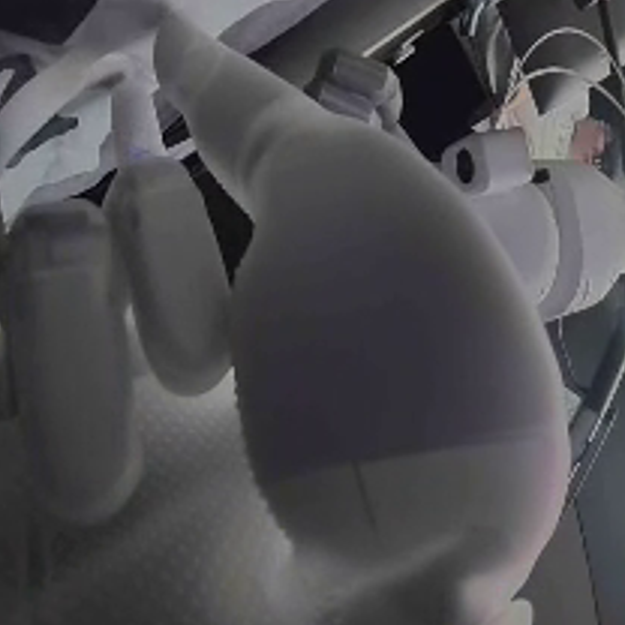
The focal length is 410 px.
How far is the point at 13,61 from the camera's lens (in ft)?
0.246

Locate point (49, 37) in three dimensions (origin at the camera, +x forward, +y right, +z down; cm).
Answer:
(7.7, -6.7, -5.3)

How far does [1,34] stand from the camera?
0.207 feet

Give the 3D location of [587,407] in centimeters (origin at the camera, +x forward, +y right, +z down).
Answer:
(67.8, 50.5, 16.7)

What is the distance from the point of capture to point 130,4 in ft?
0.290

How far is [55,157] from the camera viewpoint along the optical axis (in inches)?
6.20

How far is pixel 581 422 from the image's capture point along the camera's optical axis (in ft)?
2.207

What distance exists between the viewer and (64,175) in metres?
0.176

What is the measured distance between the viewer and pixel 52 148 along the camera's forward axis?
0.151 meters

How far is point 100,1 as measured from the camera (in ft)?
0.256

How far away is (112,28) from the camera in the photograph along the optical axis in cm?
9.4
